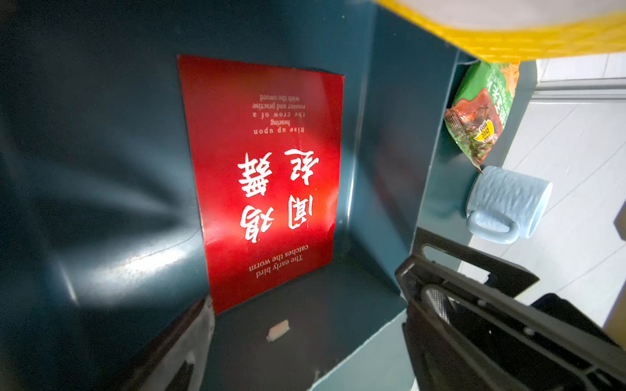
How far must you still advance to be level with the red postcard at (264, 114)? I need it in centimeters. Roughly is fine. That'd be 6 centimeters.
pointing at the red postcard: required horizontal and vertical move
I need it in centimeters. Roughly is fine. Shift 3 centimeters left and 7 centimeters up.
